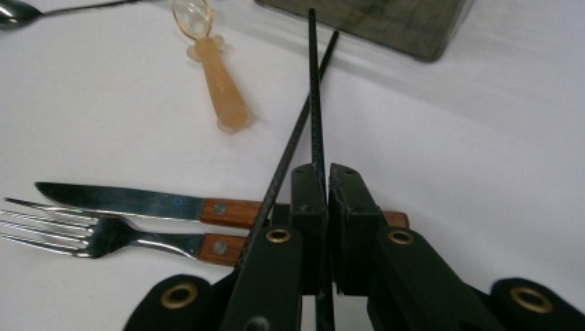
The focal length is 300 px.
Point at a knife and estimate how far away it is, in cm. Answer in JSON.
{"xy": [124, 202], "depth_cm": 15.9}
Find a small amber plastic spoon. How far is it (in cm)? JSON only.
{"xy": [231, 98], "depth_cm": 17.2}
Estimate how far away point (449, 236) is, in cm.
13.6
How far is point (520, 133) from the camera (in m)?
0.16
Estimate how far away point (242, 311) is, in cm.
4.8
